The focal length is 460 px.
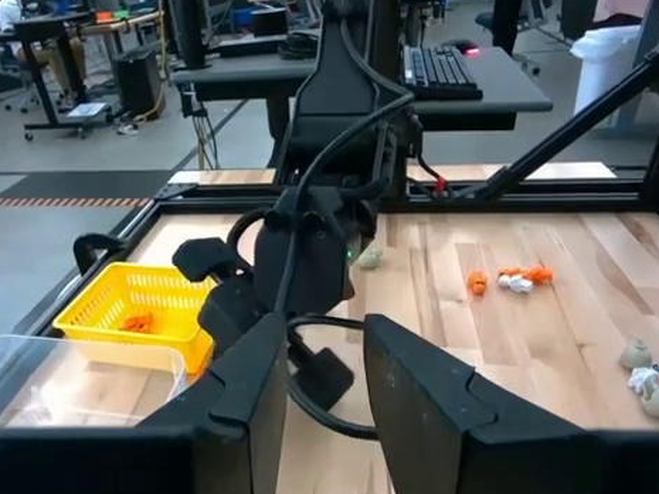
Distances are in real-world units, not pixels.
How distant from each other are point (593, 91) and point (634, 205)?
288.6 centimetres

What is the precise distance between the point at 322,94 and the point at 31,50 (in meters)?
4.65

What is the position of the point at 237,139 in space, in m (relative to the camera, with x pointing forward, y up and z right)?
(3.442, 0.817, -0.705)

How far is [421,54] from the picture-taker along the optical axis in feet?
4.02

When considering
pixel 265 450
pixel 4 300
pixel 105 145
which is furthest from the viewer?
pixel 105 145

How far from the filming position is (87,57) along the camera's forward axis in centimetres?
490.7

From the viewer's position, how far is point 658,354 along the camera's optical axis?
44.5 centimetres

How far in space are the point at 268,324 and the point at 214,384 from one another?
1.17 inches

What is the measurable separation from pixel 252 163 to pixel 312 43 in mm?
2019

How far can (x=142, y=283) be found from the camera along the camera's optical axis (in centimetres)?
51.3

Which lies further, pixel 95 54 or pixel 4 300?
pixel 95 54

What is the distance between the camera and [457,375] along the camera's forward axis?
76 mm

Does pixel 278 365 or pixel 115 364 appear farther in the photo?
pixel 115 364

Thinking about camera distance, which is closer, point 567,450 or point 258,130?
point 567,450

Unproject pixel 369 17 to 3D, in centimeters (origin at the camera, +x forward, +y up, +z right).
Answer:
(34.9, 17.2, 2.9)

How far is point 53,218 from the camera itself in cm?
269.0

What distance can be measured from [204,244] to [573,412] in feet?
1.12

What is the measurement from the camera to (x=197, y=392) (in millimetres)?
65

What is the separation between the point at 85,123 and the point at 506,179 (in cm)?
443.7

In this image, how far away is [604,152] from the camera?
9.553 feet

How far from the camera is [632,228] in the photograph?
2.084ft

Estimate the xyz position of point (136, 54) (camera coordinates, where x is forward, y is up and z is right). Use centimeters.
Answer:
(418.9, 182.6, -182.7)

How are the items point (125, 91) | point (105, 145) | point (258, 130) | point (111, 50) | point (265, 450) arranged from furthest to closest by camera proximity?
point (111, 50), point (125, 91), point (105, 145), point (258, 130), point (265, 450)
